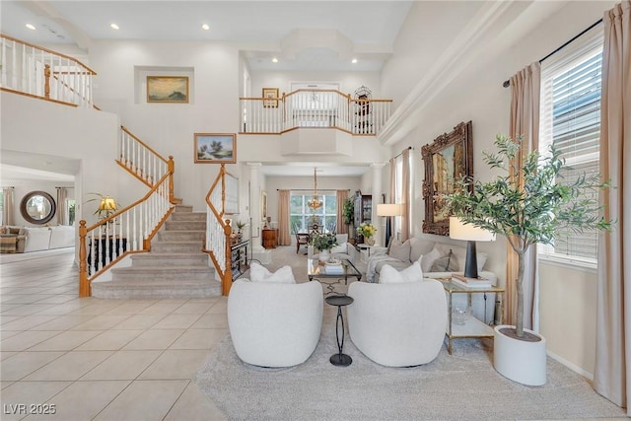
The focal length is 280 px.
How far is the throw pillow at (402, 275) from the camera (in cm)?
243.8
